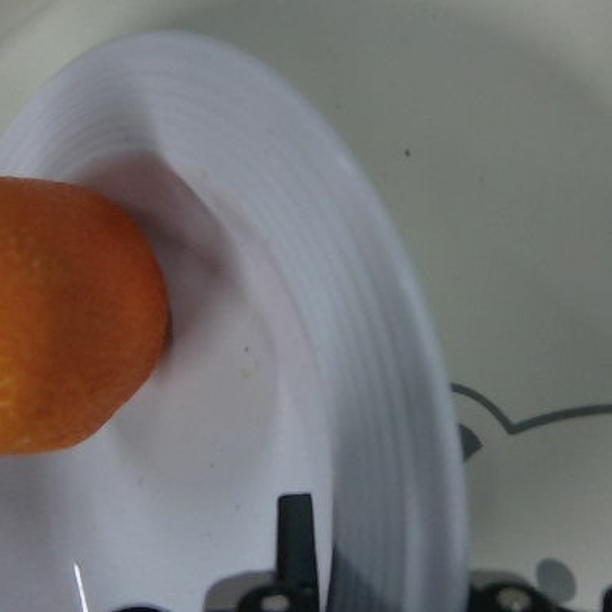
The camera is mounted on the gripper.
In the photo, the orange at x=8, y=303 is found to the left of the gripper.
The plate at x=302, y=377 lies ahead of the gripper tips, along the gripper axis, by 29 mm.
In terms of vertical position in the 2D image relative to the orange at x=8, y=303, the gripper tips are further down.
